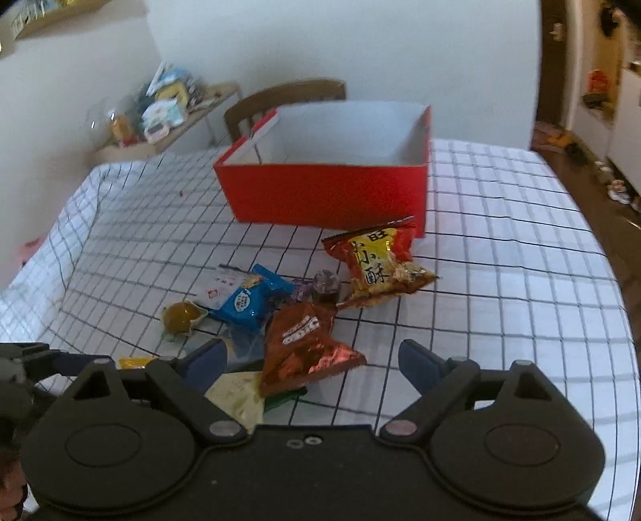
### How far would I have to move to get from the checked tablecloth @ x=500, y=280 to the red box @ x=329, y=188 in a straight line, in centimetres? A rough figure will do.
23 cm

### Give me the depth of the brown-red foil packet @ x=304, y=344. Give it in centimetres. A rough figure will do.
24 cm

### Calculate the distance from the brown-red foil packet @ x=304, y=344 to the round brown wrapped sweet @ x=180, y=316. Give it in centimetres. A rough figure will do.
17 cm

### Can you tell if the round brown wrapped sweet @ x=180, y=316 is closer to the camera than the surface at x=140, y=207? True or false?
true

